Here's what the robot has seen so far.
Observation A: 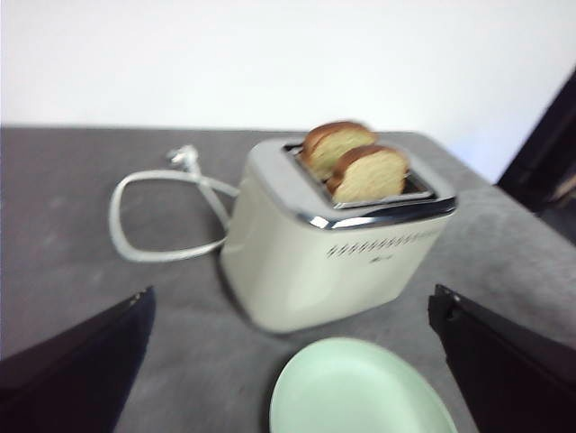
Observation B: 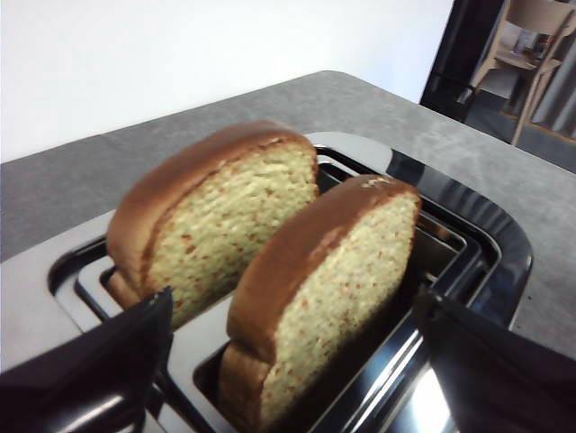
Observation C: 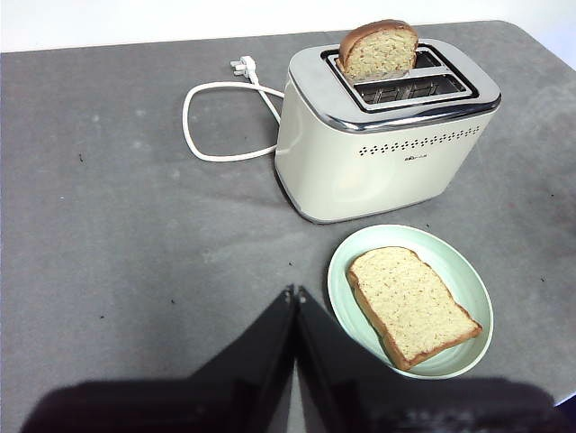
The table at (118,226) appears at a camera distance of 0.51 m.
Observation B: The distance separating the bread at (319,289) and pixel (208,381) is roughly 0.05 m.
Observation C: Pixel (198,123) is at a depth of 0.65 m.
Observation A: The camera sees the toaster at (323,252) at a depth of 0.40 m.
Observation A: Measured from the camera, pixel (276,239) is 0.40 m away.
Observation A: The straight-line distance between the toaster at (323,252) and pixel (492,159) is 1.37 m.
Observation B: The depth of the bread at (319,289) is 0.13 m.
